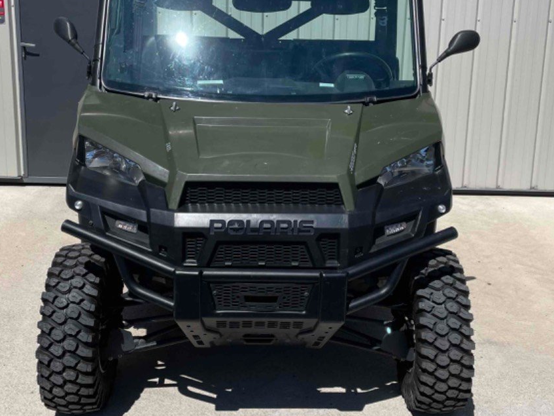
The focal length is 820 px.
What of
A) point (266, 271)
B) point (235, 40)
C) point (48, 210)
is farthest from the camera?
point (48, 210)

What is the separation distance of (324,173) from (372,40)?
1.03 metres

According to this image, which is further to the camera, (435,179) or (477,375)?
(477,375)

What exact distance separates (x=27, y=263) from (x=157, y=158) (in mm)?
2675

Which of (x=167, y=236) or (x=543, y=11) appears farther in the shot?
(x=543, y=11)

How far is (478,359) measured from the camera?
4.45 meters

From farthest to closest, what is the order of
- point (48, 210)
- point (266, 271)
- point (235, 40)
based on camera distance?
1. point (48, 210)
2. point (235, 40)
3. point (266, 271)

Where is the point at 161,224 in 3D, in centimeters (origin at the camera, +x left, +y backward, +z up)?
(45, -321, -6)

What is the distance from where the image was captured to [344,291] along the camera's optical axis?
127 inches

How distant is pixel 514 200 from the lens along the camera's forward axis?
7544 mm

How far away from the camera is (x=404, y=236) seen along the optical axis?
3455 millimetres

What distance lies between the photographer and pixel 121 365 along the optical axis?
424 centimetres

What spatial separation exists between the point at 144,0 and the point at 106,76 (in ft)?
1.33

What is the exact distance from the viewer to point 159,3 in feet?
12.7

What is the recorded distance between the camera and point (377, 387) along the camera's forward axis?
4.10m

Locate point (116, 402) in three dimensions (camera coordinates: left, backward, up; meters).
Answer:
(0.76, -3.88, -0.91)

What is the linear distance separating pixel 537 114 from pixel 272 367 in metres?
4.34

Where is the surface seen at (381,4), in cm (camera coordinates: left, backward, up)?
(-51, -398, 99)

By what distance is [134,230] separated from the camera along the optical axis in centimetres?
334

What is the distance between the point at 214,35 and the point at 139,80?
1.36 feet

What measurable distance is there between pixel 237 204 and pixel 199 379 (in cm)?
124

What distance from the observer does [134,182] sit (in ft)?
11.0

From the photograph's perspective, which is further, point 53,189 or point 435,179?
point 53,189
